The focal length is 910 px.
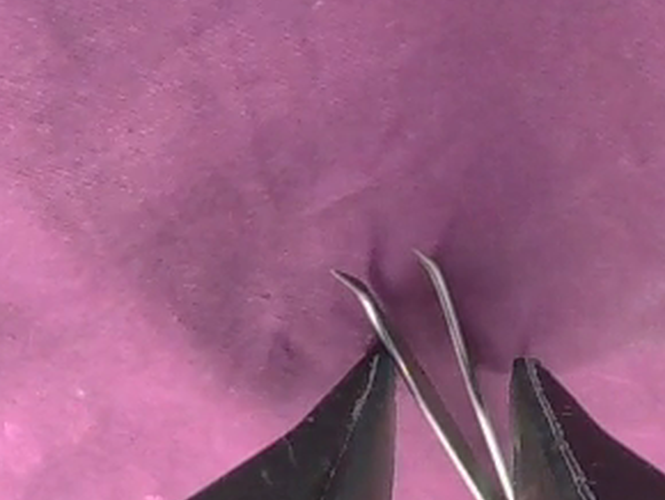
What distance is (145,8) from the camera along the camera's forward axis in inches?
4.19

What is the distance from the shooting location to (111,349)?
145mm

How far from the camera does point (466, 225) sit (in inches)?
4.97

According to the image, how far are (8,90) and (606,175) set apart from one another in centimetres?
7.6

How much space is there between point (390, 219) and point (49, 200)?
4.5 cm

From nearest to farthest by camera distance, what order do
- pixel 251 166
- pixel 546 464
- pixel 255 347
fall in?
1. pixel 546 464
2. pixel 251 166
3. pixel 255 347

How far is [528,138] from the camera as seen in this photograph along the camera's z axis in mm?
116

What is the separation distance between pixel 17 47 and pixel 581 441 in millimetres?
80

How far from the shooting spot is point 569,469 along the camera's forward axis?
0.307 ft

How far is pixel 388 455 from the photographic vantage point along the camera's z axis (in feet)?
0.446

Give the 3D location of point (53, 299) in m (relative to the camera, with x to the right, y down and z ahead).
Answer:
(-0.040, 0.007, 0.138)

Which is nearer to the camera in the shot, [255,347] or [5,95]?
[5,95]

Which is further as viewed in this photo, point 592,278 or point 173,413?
point 173,413

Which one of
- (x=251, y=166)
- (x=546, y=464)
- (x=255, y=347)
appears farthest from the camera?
(x=255, y=347)

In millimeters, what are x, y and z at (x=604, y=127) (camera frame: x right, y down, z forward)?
(35, -16, 114)

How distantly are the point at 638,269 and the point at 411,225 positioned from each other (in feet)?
0.116

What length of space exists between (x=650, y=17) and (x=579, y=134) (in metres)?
0.018

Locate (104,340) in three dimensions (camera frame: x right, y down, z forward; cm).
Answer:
(-3.4, 1.4, 14.4)

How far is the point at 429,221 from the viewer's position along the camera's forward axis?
12.6 centimetres

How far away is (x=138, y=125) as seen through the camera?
0.384 feet

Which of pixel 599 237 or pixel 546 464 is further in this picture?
pixel 599 237

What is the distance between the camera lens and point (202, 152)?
11.9 cm

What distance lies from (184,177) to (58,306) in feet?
0.105
